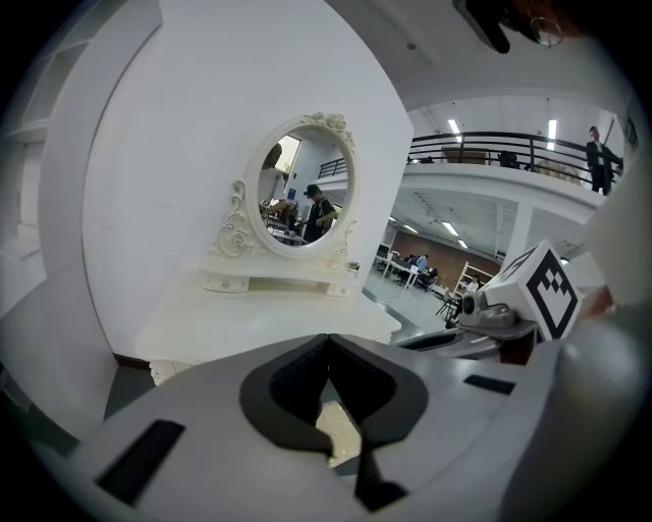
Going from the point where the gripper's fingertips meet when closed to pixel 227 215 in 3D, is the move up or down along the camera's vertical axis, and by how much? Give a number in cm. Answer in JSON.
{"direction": "up", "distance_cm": 21.8}

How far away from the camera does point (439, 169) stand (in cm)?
222.7

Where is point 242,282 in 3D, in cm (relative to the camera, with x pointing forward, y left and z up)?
(48.8, 28.7, -7.6)

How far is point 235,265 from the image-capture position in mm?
471

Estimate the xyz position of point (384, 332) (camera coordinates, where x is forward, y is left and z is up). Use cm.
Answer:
(52.1, -21.5, -26.8)

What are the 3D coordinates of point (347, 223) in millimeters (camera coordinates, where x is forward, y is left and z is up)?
(765, -108, 189)

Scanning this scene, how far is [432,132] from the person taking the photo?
7.298ft

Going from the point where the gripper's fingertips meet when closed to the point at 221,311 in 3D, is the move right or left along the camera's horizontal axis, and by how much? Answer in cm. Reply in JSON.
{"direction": "left", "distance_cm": 29.0}

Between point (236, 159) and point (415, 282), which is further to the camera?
point (415, 282)

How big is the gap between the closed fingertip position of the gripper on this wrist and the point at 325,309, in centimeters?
47.2

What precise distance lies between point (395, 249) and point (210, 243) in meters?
5.756

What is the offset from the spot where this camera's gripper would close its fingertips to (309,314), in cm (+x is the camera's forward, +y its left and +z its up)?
(38.6, 6.6, -12.7)

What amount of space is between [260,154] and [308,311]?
0.593 meters

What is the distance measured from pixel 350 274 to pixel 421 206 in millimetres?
4470

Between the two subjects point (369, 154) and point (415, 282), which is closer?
point (369, 154)

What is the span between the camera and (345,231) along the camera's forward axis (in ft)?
2.537

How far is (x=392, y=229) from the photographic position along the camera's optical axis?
5.177m

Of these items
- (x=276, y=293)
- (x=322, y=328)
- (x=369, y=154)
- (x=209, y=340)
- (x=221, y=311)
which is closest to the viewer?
(x=209, y=340)

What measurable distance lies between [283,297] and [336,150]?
713 millimetres

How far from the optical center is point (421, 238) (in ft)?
17.202

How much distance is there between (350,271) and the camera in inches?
33.84

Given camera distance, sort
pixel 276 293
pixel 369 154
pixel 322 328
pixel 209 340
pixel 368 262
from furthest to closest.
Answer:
1. pixel 368 262
2. pixel 369 154
3. pixel 276 293
4. pixel 322 328
5. pixel 209 340

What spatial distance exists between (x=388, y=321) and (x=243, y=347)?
0.560 m

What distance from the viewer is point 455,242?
4.720m

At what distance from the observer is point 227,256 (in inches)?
20.48

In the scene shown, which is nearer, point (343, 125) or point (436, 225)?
point (343, 125)

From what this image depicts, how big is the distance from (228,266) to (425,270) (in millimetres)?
6134
